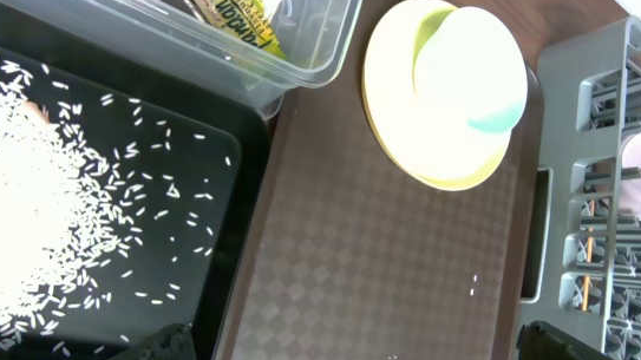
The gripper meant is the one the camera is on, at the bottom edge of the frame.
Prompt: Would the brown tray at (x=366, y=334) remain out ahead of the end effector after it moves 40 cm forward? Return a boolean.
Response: false

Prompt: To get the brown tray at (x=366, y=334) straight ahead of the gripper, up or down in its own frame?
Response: down

